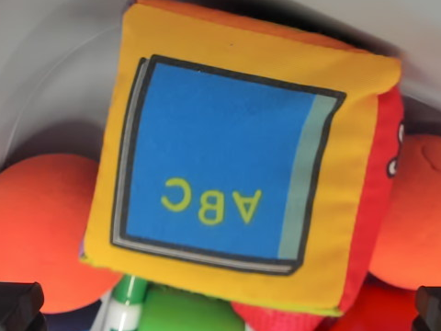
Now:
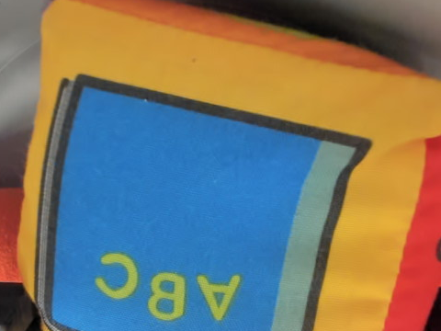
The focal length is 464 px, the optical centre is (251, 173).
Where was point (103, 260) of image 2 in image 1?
[167, 183]
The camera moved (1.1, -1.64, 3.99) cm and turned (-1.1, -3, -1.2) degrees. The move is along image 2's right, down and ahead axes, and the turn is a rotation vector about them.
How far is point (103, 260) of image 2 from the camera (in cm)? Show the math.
Match in image 1: (167, 183)
Lens distortion: small
With the camera's turn undone = (167, 183) rotated by (1.1, 3, 1.2) degrees = (192, 173)
Disparity in x = 192 - 103 = 89 px
Pixels from centre = 192 - 251 = -59 px
Depth = (focal length * move right - pixels from centre * move ahead) / disparity = (464 * 1.1 - (-59) * 3.99) / 89 = (510.4 - (-235.41)) / 89 = 745.81 / 89 = 8.4 cm
